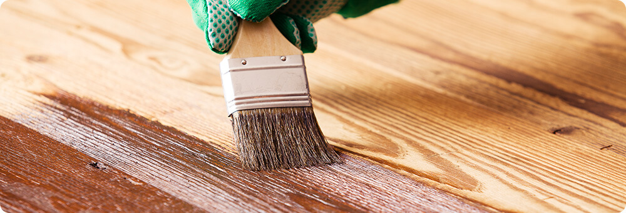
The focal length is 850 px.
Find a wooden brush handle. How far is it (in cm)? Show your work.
Position in the image: (260, 41)
Edge pixels: (235, 39), (302, 51)
Apparent size = √((302 - 235)² + (51 - 39)²) = 68 px
Real size ≈ 4.0 cm
Depth = focal length · real size / apparent size = 850 · 4.0 / 68 = 50.0 cm
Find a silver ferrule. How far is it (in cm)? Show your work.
Position in the image: (265, 83)
Edge pixels: (221, 83), (308, 82)
Apparent size = √((308 - 221)² + (83 - 82)²) = 87 px
Real size ≈ 5.0 cm
Depth = focal length · real size / apparent size = 850 · 5.0 / 87 = 48.9 cm
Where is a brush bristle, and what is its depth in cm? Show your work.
Position in the image: (280, 138)
Edge pixels: (234, 131), (340, 158)
Apparent size = √((340 - 234)² + (158 - 131)²) = 109 px
Real size ≈ 6.3 cm
Depth = focal length · real size / apparent size = 850 · 6.3 / 109 = 49.1 cm
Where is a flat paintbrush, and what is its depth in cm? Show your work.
Position in the image: (271, 101)
Edge pixels: (245, 21), (292, 166)
Apparent size = √((292 - 245)² + (166 - 21)²) = 152 px
Real size ≈ 8.8 cm
Depth = focal length · real size / apparent size = 850 · 8.8 / 152 = 49.2 cm
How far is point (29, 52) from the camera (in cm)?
63.1
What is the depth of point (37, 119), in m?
0.522
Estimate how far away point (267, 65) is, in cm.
49.1
